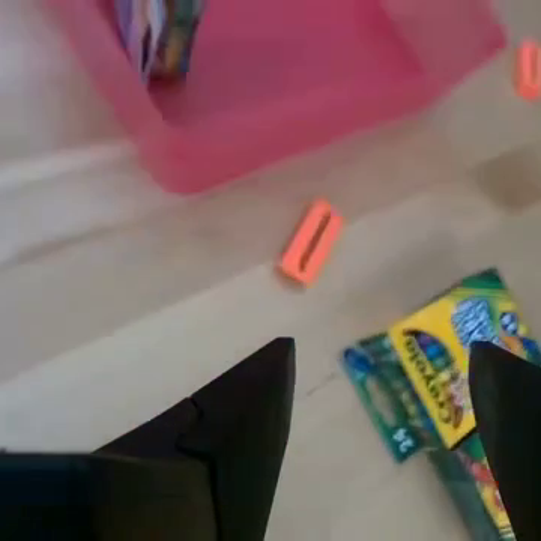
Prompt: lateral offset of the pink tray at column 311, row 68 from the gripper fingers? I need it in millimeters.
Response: 27 to the left

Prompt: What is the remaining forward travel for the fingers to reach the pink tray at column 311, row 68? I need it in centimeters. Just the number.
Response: 27.1

